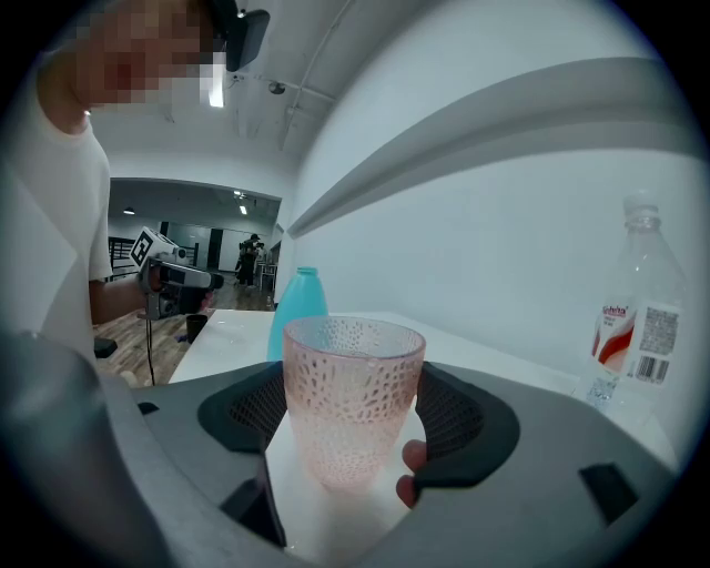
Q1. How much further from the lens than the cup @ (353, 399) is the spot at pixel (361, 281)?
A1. 95.5 centimetres.

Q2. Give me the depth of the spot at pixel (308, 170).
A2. 200.0 centimetres.

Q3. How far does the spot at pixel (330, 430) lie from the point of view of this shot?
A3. 6.6 centimetres.

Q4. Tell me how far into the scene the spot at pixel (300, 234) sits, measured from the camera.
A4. 272.6 centimetres.

